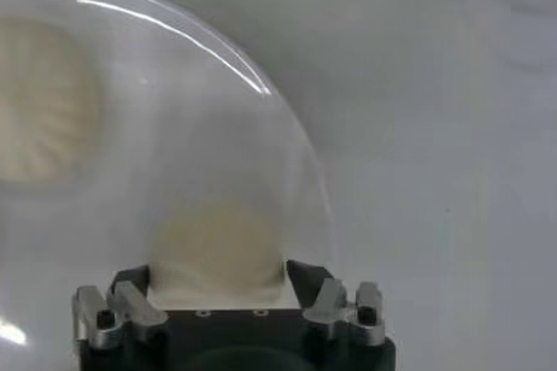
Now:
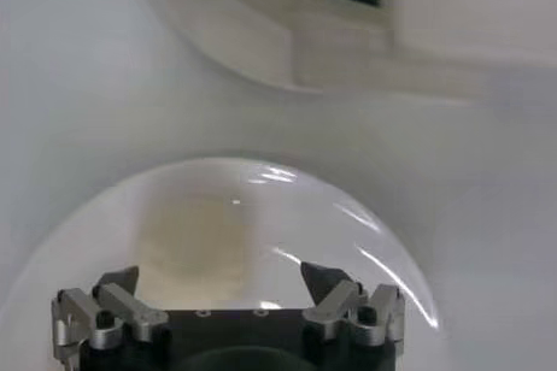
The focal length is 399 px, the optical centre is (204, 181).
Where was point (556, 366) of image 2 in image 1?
[442, 257]
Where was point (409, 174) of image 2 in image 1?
[303, 35]
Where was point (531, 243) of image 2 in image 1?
[428, 126]
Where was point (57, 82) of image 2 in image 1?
out of view
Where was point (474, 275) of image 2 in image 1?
[368, 157]
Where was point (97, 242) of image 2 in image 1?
out of view
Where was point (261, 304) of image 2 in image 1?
[115, 174]
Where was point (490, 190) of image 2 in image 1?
[390, 64]
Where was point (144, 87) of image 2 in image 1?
out of view
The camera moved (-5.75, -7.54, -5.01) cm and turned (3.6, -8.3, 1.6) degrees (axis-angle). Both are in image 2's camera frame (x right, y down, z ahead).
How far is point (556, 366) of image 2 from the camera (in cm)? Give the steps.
In image 1: (442, 257)
Lens distortion: small
Without the rotation = (442, 257) rotated by (-3.6, 8.3, -1.6) degrees = (536, 285)
Parallax in y = 285 - 366 = -81 px
Pixels from centre = 285 - 181 = 104 px
Depth = (focal length × move down - pixels from centre × move ahead) / parallax = (399 × (-7.54) - 104 × (-5.01)) / (-81) = (-3008.46 - (-521.04)) / (-81) = -2487.42 / (-81) = 30.7 cm
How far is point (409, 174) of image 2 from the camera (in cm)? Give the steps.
In image 1: (303, 35)
Lens distortion: small
Without the rotation = (303, 35) rotated by (-3.6, 8.3, -1.6) degrees = (360, 53)
Parallax in y = 53 - 174 = -121 px
Pixels from centre = 53 - 181 = -128 px
Depth = (focal length × move down - pixels from centre × move ahead) / parallax = (399 × (-7.54) - (-128) × (-5.01)) / (-121) = (-3008.46 - 641.28) / (-121) = -3649.74 / (-121) = 30.2 cm
